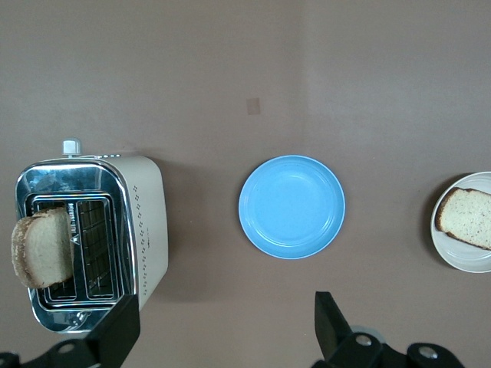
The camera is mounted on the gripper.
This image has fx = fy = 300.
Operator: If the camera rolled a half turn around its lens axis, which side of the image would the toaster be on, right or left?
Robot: Right
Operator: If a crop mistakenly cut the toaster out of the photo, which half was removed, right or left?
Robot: Left
